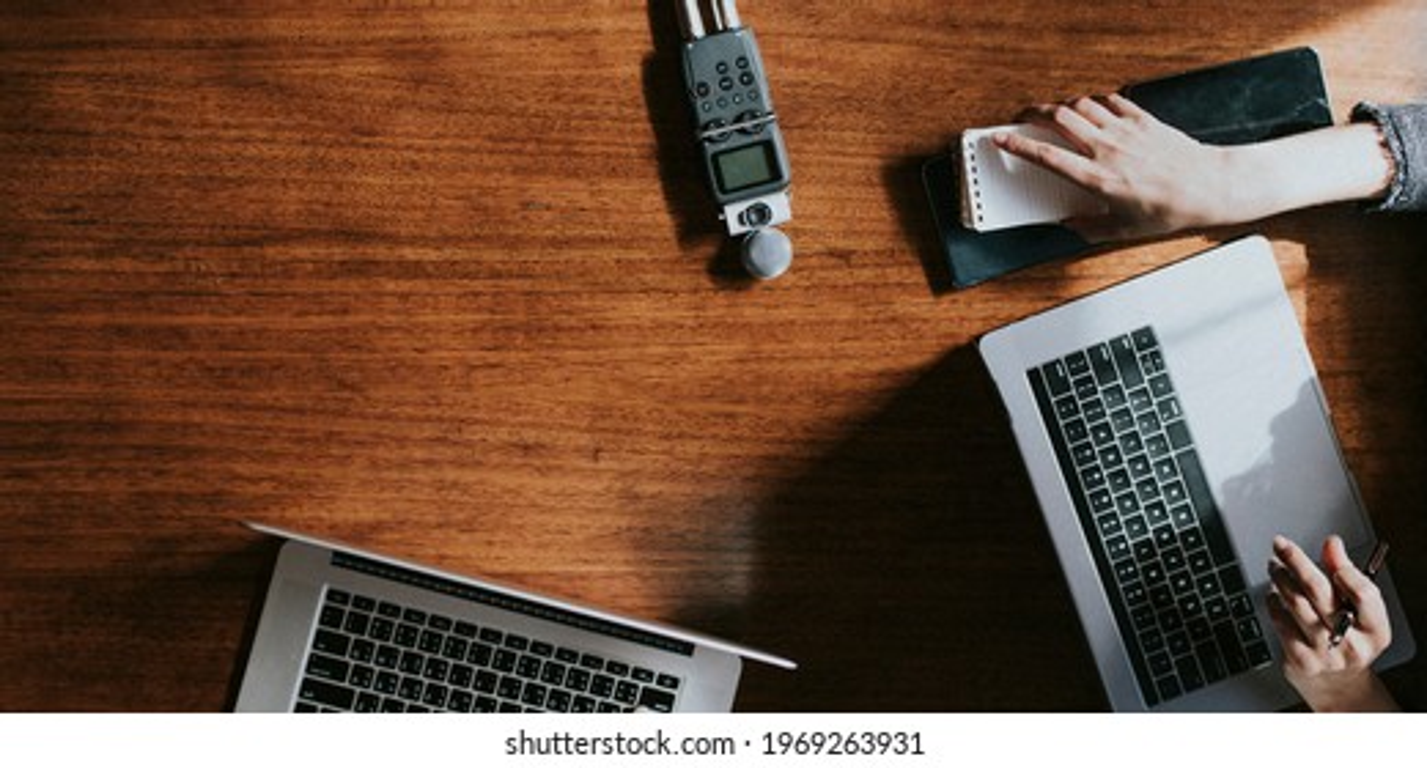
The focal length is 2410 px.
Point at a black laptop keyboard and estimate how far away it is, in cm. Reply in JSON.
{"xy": [459, 667], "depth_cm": 168.5}
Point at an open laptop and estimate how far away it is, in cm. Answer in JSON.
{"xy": [462, 645], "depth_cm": 168.6}
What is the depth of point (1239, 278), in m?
1.65
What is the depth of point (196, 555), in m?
1.69
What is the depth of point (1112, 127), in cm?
166.4
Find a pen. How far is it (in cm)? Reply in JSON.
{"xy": [1348, 604], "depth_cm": 164.8}
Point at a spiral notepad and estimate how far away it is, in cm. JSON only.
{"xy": [1016, 185], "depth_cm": 165.9}
